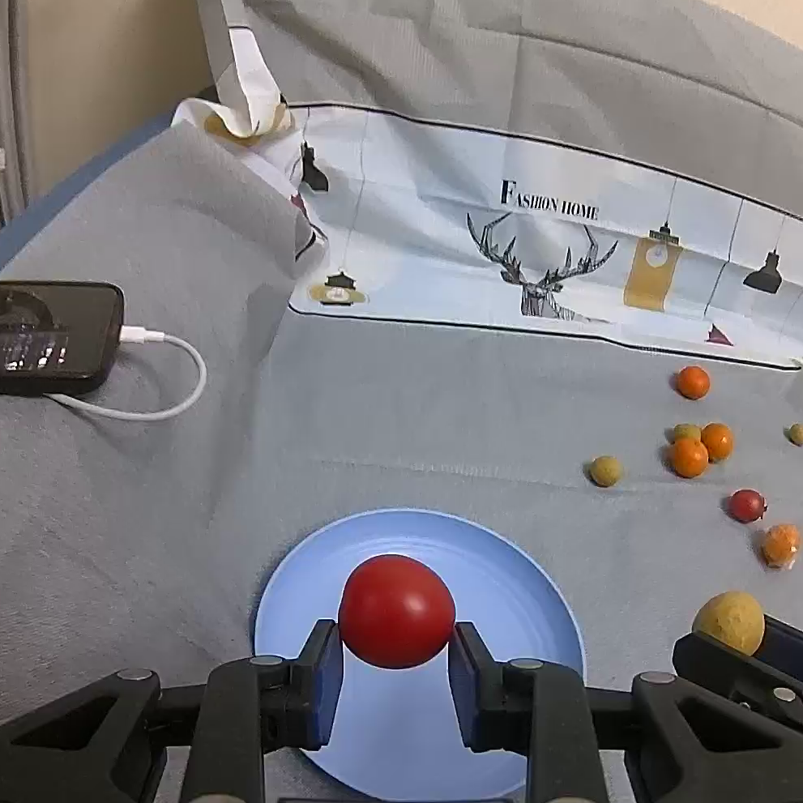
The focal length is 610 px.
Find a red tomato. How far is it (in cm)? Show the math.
Location: (395, 608)
Edge pixels: (383, 667), (410, 558)
Apparent size = √((410 − 383)² + (667 − 558)²) = 112 px
Physical size ≈ 2.8 cm
Depth = focal length × physical size ÷ apparent size = 610 × 2.8 ÷ 112 = 15.2 cm
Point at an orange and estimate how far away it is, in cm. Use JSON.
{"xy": [715, 436], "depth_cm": 54.2}
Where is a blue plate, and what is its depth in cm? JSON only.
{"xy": [395, 743], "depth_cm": 31.7}
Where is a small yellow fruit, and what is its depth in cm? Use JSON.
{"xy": [732, 619], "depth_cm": 17.9}
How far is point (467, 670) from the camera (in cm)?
11.3
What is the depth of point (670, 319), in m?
0.705
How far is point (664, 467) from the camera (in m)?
0.533
